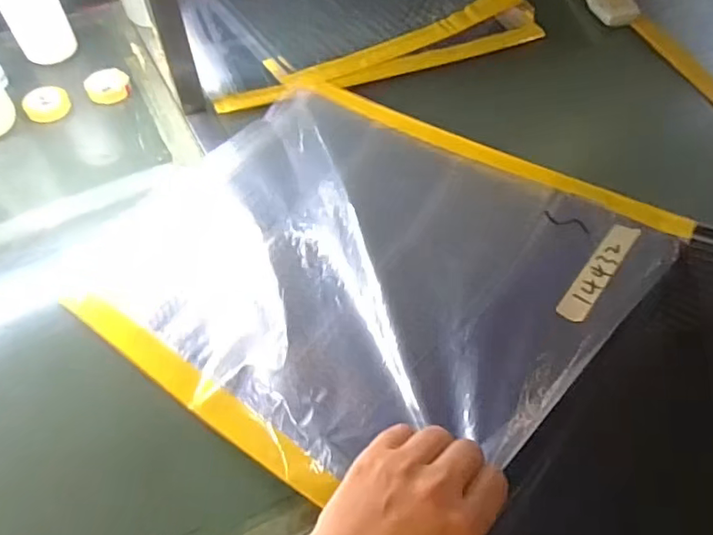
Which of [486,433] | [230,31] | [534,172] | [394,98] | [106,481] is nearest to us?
[486,433]

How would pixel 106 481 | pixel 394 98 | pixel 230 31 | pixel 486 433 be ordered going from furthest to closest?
pixel 230 31 → pixel 394 98 → pixel 106 481 → pixel 486 433

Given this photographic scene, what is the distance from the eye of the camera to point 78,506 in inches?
16.93

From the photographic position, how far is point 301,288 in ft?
1.615

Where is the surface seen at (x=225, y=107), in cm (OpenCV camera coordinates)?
(-15.8, -19.4, 68.2)

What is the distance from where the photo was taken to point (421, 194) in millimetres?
546

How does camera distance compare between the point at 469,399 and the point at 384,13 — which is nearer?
the point at 469,399

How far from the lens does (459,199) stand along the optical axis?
53.2cm

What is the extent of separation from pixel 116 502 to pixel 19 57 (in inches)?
24.37

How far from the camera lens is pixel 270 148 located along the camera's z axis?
24.93 inches

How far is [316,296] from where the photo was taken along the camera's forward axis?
1.586ft

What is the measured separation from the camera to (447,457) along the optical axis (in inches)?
12.01

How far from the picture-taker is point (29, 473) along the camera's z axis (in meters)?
0.435

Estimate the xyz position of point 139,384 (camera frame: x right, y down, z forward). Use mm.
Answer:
(-184, 99, 478)

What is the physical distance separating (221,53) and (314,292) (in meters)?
0.426

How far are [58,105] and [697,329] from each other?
2.353 ft

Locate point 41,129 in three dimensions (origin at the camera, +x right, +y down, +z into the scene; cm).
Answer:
(-40.2, -17.6, 71.9)

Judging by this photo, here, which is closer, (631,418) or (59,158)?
(631,418)

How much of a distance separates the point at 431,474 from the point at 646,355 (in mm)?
248

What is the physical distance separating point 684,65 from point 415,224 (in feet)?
1.583

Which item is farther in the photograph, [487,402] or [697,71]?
[697,71]

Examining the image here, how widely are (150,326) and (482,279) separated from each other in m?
0.296

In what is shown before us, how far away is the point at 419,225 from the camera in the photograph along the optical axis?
0.519m
